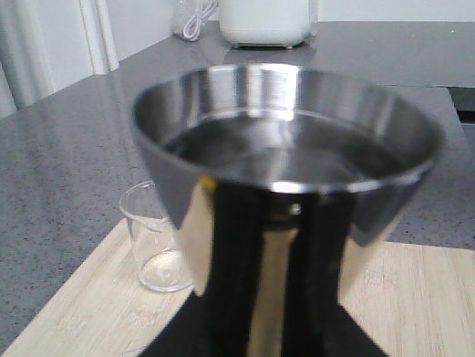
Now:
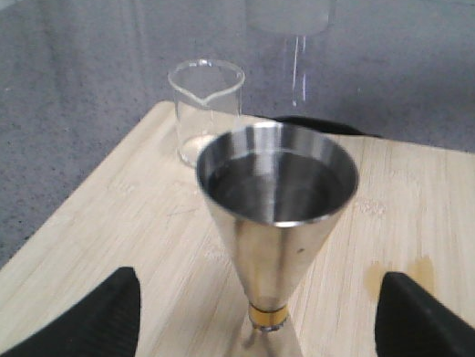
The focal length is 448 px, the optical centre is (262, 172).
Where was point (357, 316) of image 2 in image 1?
out of view
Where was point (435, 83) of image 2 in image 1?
hidden
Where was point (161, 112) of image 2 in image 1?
[124, 230]
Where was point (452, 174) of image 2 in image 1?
[432, 274]
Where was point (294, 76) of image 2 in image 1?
hidden
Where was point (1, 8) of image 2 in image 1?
out of view
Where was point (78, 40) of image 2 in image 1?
[52, 156]
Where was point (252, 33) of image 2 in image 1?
hidden
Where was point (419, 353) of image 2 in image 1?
on the gripper
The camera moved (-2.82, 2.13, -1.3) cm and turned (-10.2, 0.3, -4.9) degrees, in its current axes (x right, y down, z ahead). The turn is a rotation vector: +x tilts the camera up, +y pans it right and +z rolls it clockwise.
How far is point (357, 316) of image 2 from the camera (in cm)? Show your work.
In image 1: out of view, so can't triangulate
Depth ≈ 22.6 cm
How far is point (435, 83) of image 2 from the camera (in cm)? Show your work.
In image 1: hidden, so can't triangulate
Depth ≈ 48.3 cm
